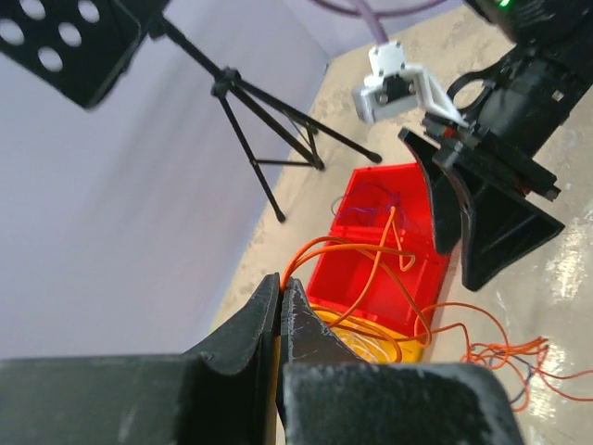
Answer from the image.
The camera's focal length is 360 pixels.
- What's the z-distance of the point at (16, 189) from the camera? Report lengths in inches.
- 24.8 inches.
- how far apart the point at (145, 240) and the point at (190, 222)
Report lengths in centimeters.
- 10.8 centimeters.
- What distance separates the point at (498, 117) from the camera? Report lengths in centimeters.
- 24.7 centimeters.
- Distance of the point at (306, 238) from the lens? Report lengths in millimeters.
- 746 millimeters.
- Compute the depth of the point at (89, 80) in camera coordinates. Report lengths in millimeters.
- 462 millimeters.
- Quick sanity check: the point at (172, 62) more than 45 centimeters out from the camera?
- Yes.
